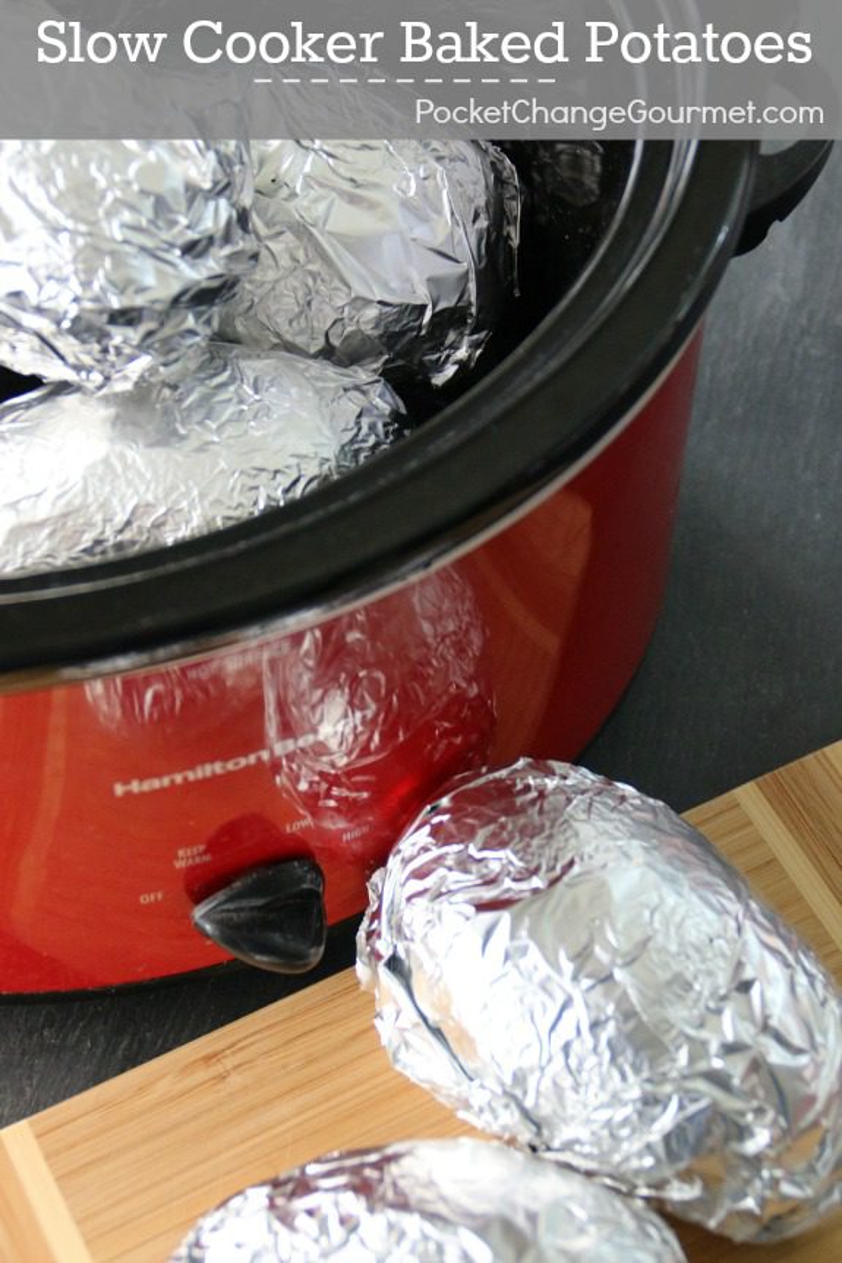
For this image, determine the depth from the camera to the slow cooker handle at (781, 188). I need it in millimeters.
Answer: 758
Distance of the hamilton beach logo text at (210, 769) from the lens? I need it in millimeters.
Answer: 725
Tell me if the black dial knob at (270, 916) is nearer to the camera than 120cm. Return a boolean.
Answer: true
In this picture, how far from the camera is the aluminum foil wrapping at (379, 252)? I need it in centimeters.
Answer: 75.6
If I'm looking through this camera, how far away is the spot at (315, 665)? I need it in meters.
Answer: 0.706
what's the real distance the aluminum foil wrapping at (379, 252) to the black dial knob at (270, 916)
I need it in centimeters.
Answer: 20.7
